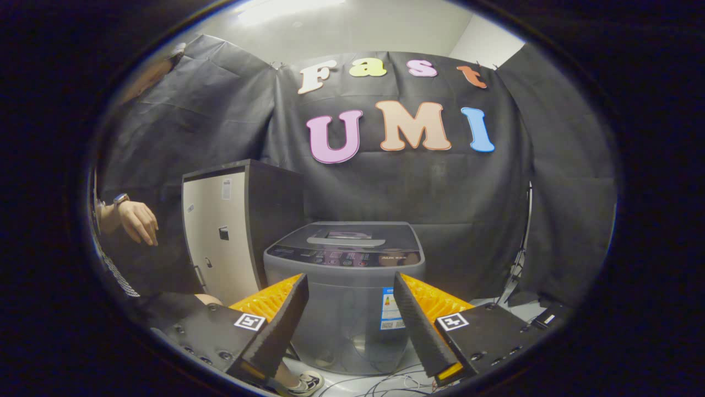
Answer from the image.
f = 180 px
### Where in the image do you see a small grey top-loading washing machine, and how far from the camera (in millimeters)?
(x=345, y=286), 304 mm

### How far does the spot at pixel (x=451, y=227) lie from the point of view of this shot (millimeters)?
716 mm

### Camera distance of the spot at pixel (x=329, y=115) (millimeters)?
786 mm

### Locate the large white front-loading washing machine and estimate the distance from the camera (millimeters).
not in frame

